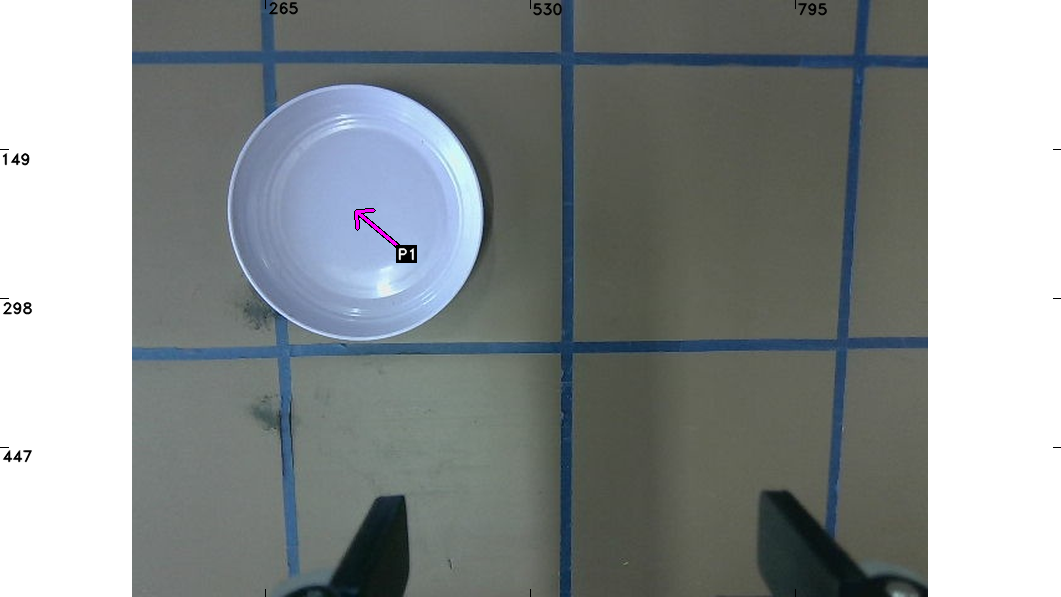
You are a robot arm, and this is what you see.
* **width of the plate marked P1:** 199 mm
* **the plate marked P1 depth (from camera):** 473 mm
